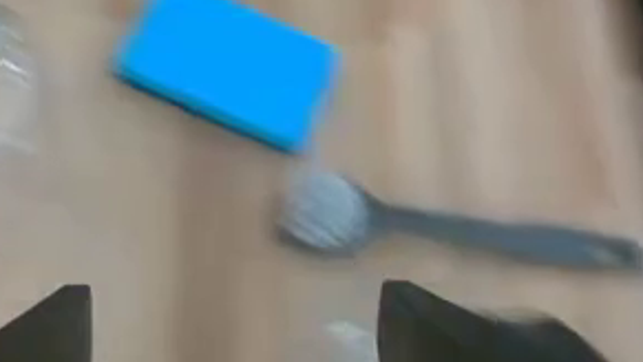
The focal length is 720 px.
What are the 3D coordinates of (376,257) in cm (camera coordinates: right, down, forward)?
(2.6, 3.9, 37.4)

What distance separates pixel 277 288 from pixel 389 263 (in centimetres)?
6.0

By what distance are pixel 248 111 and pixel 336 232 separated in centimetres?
7.9

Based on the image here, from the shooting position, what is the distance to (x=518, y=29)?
0.447m

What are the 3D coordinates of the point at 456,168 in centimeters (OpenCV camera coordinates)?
(6.9, -0.6, 40.4)

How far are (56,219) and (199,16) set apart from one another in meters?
0.131

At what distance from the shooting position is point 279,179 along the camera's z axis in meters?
0.373

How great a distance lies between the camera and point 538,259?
0.387m

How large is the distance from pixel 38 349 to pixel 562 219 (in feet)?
1.216

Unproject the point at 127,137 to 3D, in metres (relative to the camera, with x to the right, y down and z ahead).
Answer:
(-0.100, -0.022, 0.357)

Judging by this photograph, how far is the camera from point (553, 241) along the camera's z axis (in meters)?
0.393

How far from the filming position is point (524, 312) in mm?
387

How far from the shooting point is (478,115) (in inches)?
16.52

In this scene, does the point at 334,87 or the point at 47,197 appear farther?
the point at 334,87

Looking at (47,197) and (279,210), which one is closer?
(47,197)

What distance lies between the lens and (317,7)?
0.415 meters

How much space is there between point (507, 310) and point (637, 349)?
0.227 feet

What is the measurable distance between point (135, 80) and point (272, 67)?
7.2 cm

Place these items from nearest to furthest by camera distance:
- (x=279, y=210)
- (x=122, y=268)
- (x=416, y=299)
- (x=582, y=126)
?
(x=416, y=299)
(x=122, y=268)
(x=279, y=210)
(x=582, y=126)

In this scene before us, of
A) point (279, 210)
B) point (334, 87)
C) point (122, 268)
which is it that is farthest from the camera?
point (334, 87)

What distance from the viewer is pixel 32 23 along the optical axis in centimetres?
36.4

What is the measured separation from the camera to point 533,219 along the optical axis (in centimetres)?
40.6

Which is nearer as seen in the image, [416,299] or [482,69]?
[416,299]
